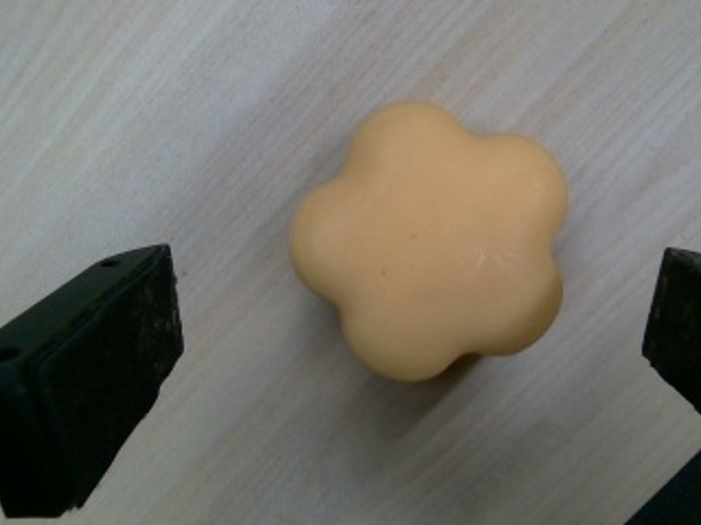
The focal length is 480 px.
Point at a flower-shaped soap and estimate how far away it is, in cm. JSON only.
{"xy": [423, 230], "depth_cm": 10.2}
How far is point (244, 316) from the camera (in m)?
0.137
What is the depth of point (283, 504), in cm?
14.1
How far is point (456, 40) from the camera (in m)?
0.131
